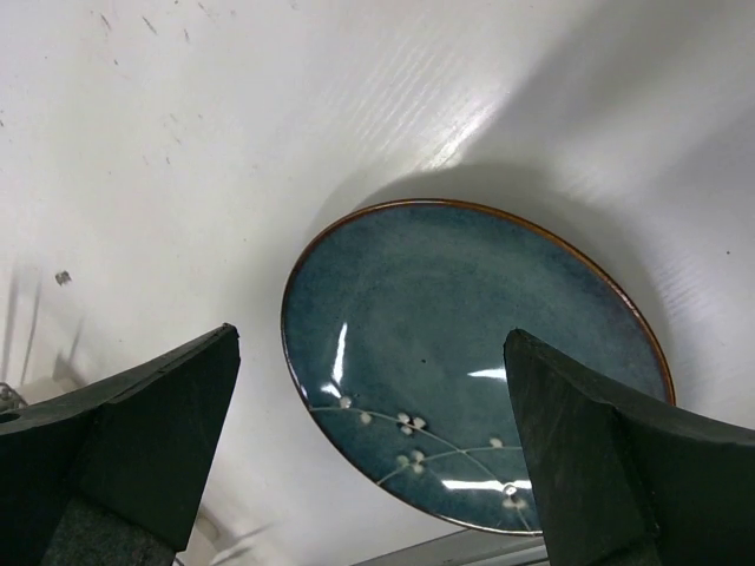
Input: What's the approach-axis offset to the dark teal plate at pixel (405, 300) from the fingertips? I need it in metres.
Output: Looks like 0.070 m.
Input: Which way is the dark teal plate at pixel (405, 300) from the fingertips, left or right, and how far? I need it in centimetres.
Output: 1.5 cm right to line up with the dark teal plate at pixel (405, 300).
